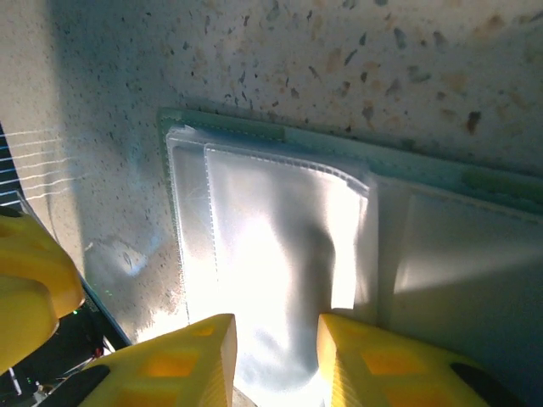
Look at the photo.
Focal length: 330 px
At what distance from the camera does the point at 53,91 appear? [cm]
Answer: 22.5 centimetres
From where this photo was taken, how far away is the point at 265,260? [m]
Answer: 0.097 metres
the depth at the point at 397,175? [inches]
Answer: 2.6 inches
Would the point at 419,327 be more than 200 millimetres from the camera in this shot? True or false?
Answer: false
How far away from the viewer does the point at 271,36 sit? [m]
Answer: 0.082 metres
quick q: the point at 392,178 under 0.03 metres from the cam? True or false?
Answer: false
